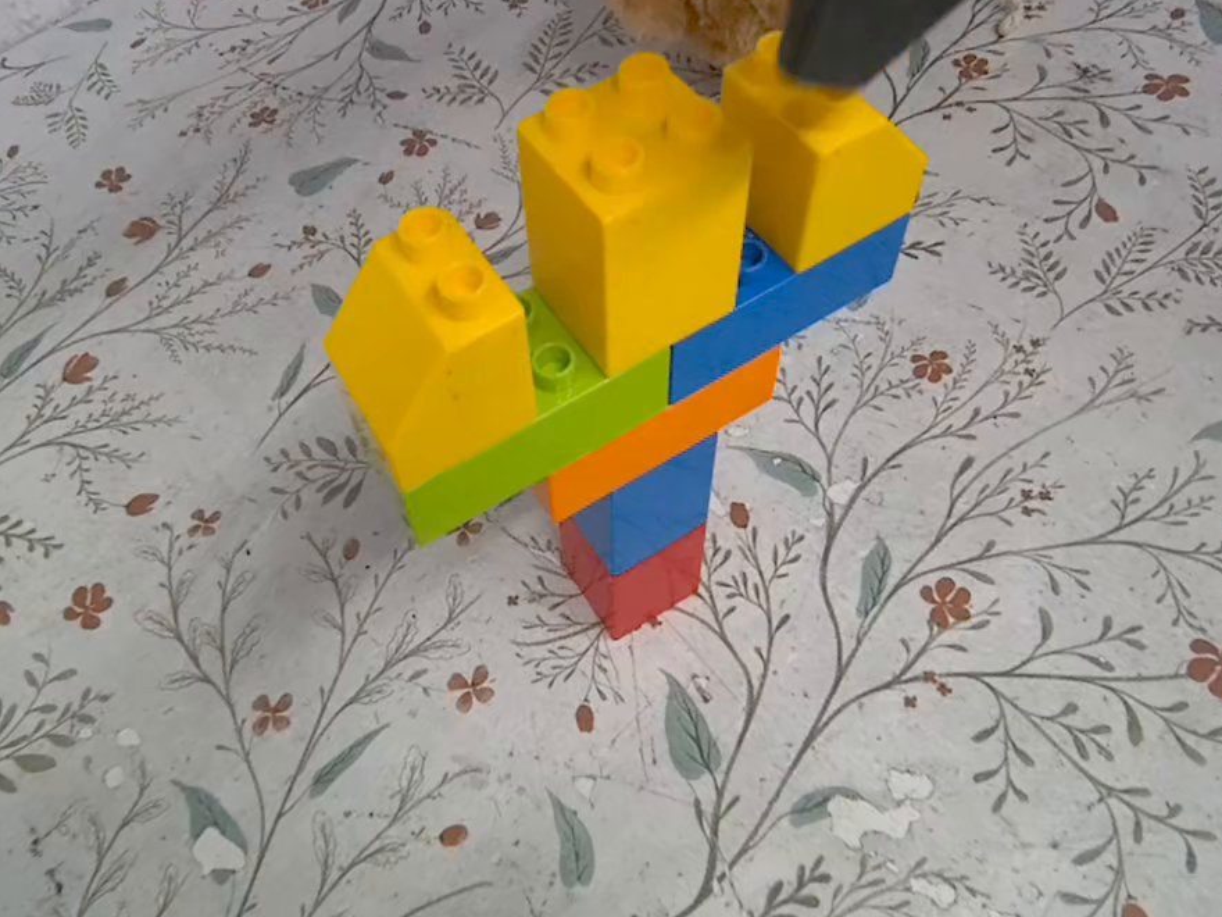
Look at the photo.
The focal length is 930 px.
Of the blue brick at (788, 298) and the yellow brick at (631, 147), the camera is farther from the blue brick.
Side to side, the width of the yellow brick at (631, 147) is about 3.9 centimetres.
